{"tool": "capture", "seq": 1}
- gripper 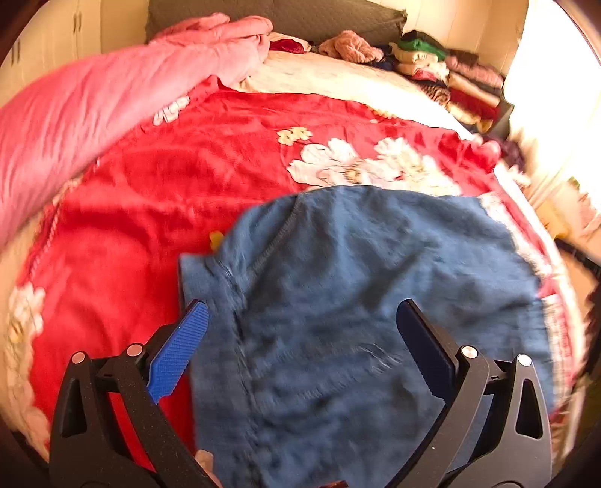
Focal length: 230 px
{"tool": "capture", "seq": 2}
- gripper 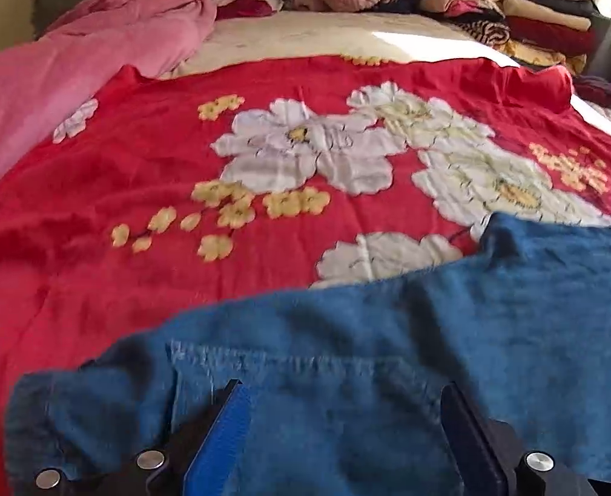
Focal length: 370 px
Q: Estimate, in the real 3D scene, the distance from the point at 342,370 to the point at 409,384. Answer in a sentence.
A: From the point at 342,370 to the point at 409,384 it is 2.8 centimetres.
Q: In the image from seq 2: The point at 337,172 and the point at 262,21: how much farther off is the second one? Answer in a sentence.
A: Behind the point at 337,172, at a greater camera distance, sits the point at 262,21, by 95.1 centimetres.
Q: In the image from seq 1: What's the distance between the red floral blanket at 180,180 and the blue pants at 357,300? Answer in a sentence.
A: The blue pants at 357,300 lies at a distance from the red floral blanket at 180,180 of about 20.7 centimetres.
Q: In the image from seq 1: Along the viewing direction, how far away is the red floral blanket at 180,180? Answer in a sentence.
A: From the lens, the red floral blanket at 180,180 is about 21.7 centimetres away.
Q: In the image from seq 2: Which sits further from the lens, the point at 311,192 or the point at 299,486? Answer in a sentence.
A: Of the point at 299,486 and the point at 311,192, the camera is farther from the point at 311,192.
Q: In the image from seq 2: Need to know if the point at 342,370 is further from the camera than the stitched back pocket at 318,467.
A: Yes
